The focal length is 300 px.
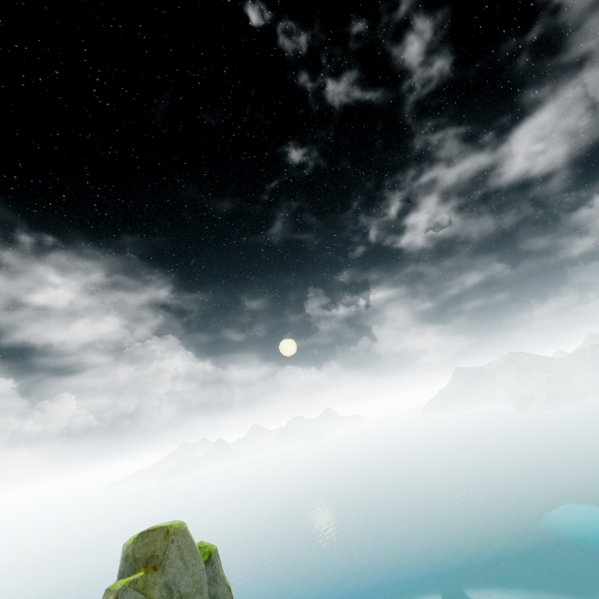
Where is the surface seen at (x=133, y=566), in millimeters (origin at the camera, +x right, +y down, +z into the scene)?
(-5629, 9054, 10148)

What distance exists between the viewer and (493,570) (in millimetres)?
70875

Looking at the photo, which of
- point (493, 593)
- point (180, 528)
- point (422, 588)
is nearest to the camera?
point (180, 528)

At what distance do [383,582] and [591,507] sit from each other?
54210mm

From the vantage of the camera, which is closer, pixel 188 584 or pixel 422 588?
pixel 188 584

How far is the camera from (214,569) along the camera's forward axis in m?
11.6

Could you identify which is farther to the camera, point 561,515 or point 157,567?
point 561,515

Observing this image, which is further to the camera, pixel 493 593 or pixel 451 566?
pixel 451 566

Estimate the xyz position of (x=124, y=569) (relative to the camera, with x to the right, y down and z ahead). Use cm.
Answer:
(-600, 928, 1029)

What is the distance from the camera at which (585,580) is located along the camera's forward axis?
60.5m

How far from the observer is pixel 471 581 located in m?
71.4

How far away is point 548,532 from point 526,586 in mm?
17266

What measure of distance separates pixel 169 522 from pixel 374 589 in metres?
87.8

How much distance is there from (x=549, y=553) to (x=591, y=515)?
13.2m

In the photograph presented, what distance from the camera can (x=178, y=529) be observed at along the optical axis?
11.3 metres

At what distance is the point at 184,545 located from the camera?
11008 millimetres

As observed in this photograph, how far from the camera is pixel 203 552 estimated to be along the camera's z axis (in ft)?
39.2

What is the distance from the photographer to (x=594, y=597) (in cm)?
5697

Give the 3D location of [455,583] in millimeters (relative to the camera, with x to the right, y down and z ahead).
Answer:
(38178, 69592, 73375)

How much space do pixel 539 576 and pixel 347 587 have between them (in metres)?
43.4

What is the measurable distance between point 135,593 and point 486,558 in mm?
102436

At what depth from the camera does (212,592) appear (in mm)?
11141

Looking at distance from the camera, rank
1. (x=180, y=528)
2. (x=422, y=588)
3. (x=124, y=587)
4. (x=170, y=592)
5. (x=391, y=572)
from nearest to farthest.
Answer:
(x=124, y=587), (x=170, y=592), (x=180, y=528), (x=422, y=588), (x=391, y=572)
